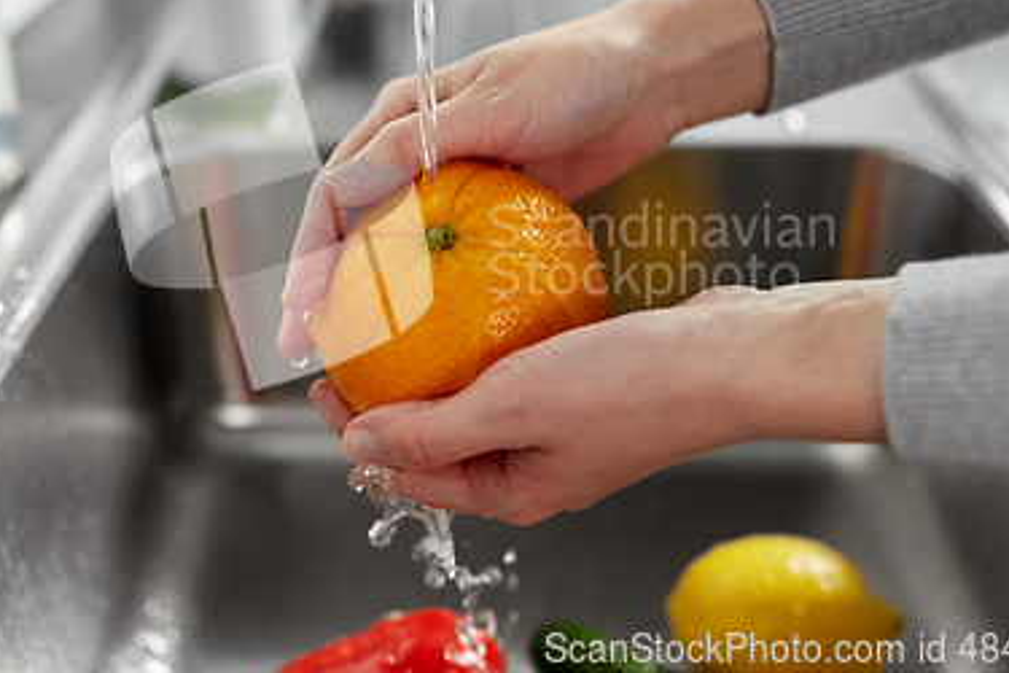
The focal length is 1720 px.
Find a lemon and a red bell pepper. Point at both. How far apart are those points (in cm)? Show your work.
Lemon: pixel (781, 609), depth ≈ 58.9 cm
Red bell pepper: pixel (407, 647), depth ≈ 57.9 cm
Difference across the image ≈ 12.8 cm
Depth difference = 58.9 − 57.9 = 1.0 cm
Total distance = √(difference across the image² + depth difference²) = √(12.8² + 1.0²) = 12.8 cm
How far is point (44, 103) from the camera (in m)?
0.758
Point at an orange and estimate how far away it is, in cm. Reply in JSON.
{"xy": [453, 284], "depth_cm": 49.5}
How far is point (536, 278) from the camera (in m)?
0.501
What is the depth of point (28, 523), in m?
0.595
